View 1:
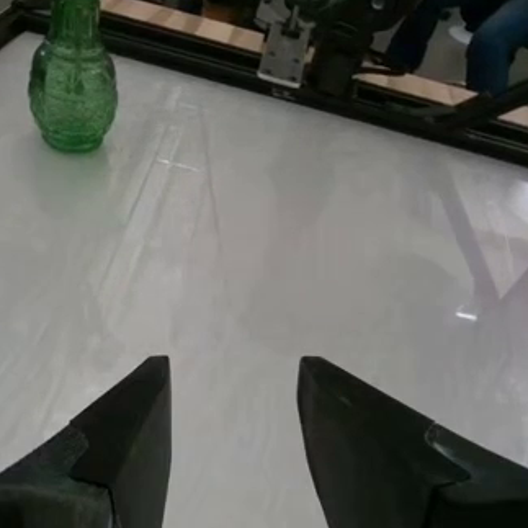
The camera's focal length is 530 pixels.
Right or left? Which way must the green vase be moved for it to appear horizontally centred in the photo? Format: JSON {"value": "right"}
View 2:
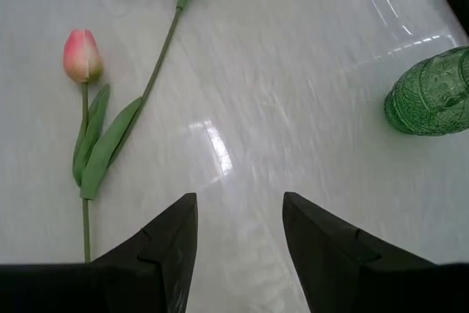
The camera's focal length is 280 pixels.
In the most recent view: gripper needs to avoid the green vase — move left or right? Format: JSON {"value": "left"}
